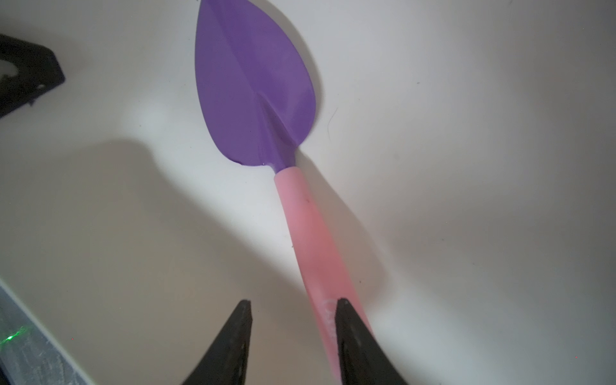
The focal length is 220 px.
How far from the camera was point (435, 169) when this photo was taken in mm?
120

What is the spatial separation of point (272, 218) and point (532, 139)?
0.146 meters

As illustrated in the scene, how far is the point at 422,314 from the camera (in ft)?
0.409

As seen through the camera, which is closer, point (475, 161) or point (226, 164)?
point (475, 161)

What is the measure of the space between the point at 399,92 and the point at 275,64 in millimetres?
76

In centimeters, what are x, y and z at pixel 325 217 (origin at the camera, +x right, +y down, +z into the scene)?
(1.6, 1.6, 13.5)

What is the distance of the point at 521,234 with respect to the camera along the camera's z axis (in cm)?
11.2

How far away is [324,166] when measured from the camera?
13.4 cm

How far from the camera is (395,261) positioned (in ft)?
0.417

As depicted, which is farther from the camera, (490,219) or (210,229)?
(210,229)

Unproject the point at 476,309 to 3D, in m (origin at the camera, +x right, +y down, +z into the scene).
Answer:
(0.097, 0.061, 0.118)

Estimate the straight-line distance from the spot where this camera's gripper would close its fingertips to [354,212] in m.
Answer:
0.062

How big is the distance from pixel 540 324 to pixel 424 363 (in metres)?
0.061

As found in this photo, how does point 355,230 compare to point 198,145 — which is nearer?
point 355,230

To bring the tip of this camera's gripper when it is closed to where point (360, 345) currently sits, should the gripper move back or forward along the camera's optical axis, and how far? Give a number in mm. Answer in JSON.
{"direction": "back", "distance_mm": 28}

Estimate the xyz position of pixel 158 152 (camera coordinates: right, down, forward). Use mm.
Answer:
(-104, -26, 159)

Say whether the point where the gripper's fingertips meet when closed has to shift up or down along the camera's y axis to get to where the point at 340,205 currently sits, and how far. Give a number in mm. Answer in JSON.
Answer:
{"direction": "up", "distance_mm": 42}

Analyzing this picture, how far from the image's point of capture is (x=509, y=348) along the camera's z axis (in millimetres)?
115

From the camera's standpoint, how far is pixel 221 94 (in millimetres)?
143

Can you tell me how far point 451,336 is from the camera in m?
0.122

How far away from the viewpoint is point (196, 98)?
151mm

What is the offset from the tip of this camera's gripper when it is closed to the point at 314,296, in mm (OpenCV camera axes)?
(7, 1, 17)

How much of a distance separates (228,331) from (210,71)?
143 mm

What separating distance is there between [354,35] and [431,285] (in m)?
0.142

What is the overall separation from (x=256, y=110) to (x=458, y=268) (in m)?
0.147
